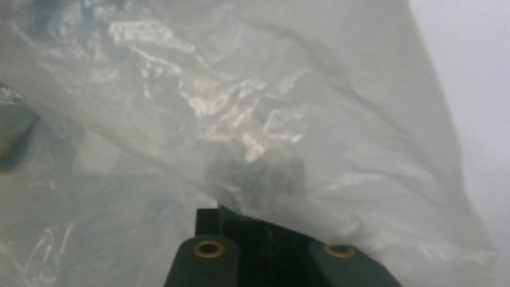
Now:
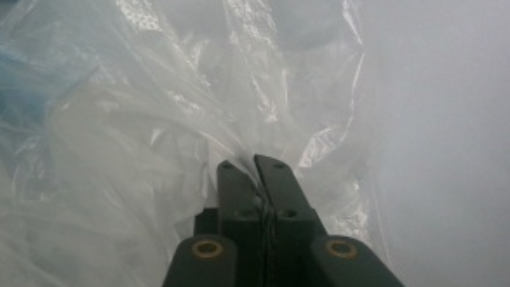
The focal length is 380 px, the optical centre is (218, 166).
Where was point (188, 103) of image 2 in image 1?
hidden
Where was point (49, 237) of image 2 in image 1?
out of view
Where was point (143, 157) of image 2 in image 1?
hidden
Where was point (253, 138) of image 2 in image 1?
hidden
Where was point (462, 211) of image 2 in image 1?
out of view
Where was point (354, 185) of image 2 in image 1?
out of view
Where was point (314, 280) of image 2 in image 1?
on the gripper
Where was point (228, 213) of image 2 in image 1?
on the gripper
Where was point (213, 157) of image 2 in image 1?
hidden
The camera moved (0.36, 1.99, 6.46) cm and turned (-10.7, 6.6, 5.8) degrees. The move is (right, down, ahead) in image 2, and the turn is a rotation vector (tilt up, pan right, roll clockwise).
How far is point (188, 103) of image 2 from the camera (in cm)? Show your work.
Same point in image 1: hidden, so can't triangulate
Depth by eye ≈ 13.2 cm
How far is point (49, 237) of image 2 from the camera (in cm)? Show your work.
Same point in image 1: out of view, so can't triangulate
Depth by eye ≈ 11.5 cm
